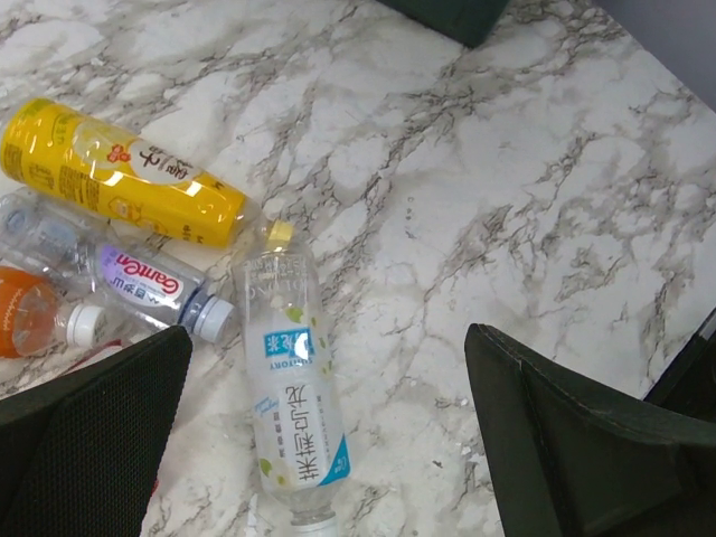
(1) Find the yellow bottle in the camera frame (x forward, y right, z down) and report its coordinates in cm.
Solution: (34.9, -16.8, -7.4)
